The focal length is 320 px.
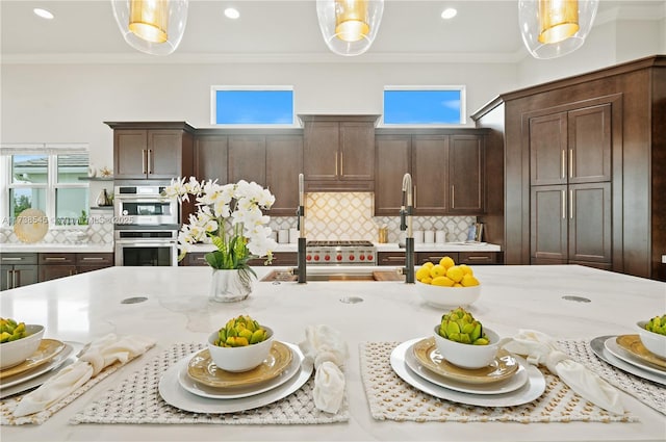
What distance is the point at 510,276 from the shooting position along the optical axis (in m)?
1.83

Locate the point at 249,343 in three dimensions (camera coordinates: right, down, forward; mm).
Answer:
(-168, 246, 646)

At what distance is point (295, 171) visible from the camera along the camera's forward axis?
397 cm

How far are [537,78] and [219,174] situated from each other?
407 centimetres

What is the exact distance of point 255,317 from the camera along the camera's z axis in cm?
112

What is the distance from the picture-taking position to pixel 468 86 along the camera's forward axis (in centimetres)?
424

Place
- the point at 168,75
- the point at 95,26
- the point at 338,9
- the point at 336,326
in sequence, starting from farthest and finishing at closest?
1. the point at 168,75
2. the point at 95,26
3. the point at 338,9
4. the point at 336,326

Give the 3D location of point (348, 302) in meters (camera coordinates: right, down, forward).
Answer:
(0.06, 0.33, 1.31)

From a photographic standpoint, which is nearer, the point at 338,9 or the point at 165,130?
the point at 338,9

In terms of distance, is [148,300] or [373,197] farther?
[373,197]

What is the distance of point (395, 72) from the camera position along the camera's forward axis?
4242mm

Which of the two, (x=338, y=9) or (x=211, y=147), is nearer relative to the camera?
(x=338, y=9)

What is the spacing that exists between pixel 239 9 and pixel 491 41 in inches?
113

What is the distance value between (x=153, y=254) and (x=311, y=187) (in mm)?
1945

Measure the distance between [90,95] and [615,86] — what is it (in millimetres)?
5843

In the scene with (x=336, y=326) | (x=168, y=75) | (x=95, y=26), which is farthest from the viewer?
(x=168, y=75)

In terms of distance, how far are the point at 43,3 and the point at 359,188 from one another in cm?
369

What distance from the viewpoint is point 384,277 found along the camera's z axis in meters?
1.93

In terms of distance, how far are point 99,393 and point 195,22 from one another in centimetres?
390

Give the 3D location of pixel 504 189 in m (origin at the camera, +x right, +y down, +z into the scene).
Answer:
(1.89, -0.34, 3.56)

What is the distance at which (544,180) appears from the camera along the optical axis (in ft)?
10.6

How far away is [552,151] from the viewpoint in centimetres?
317

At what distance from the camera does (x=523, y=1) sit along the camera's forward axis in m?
1.29
